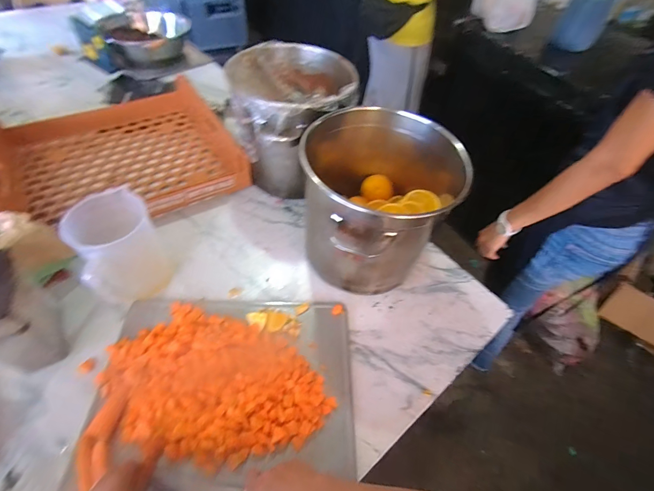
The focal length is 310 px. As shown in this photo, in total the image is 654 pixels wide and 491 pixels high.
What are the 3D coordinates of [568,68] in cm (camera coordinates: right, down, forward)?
(95.8, -70.2, 124.6)

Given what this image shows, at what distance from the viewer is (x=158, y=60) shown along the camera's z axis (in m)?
1.485

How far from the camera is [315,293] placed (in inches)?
28.46

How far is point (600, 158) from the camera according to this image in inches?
22.67

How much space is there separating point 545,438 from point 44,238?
1.642 meters

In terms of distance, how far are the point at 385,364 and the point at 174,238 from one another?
540 millimetres

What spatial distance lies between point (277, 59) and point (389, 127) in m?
0.380

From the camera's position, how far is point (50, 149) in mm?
963

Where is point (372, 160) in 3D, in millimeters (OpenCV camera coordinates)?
(105, -196, 724)

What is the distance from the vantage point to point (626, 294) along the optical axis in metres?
1.373

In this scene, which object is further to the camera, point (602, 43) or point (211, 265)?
point (602, 43)

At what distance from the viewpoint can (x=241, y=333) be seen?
0.628 meters

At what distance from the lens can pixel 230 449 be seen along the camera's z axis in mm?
509

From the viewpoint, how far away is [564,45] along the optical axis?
1.222 m

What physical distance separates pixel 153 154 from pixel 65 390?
692mm

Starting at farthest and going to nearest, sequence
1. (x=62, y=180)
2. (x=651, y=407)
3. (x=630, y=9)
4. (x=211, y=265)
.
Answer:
(x=651, y=407)
(x=630, y=9)
(x=62, y=180)
(x=211, y=265)

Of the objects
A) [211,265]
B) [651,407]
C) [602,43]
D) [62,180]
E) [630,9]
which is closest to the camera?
[211,265]

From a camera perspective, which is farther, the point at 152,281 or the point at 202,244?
the point at 202,244

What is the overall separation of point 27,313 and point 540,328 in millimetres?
1664

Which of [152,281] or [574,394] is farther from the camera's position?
[574,394]

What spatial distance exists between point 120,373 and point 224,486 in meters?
0.268

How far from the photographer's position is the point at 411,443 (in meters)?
1.283

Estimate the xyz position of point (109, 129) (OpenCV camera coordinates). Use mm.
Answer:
(-712, -379, 1023)
